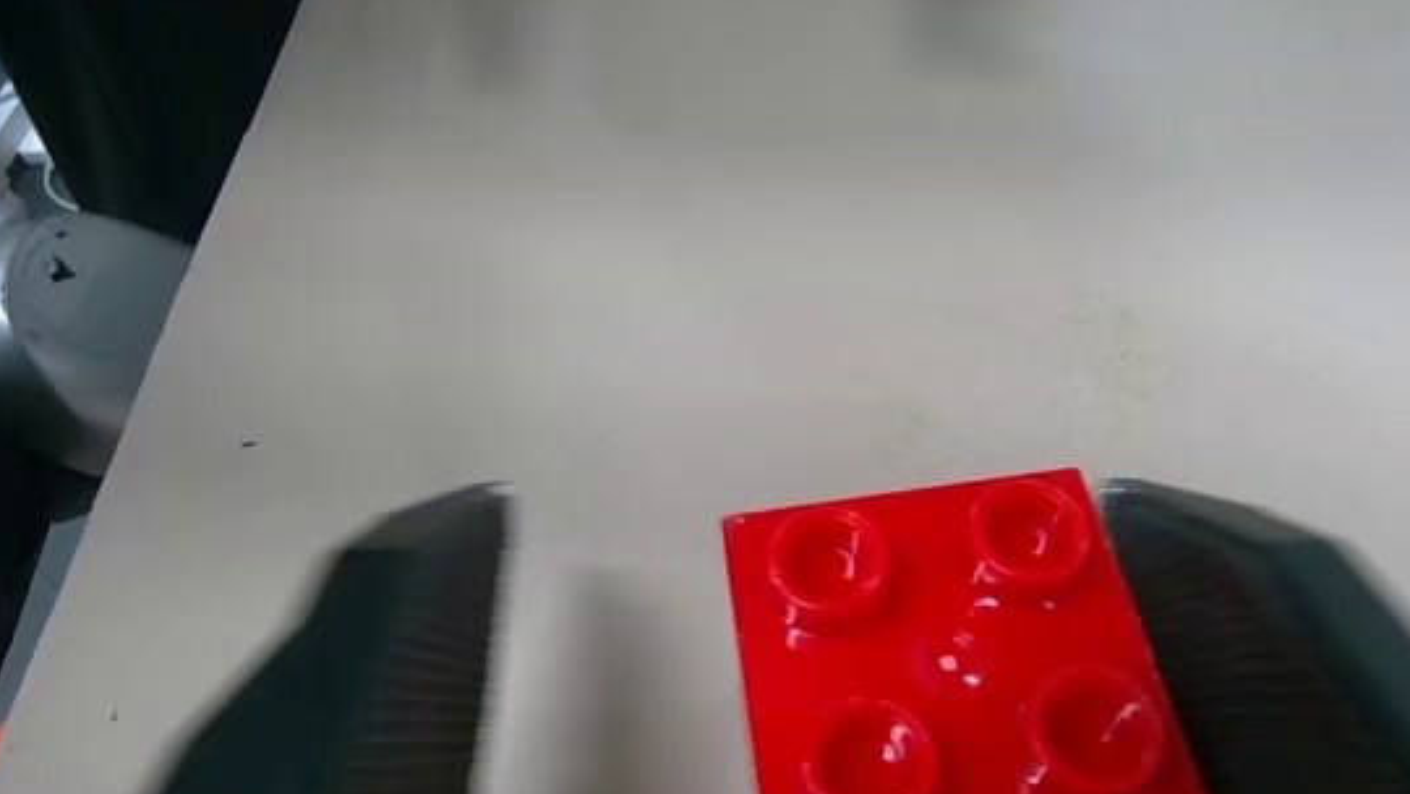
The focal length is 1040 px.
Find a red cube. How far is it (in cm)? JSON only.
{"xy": [980, 787], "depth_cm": 7.8}
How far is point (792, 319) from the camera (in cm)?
14.6
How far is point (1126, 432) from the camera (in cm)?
13.2
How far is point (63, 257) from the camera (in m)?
0.326
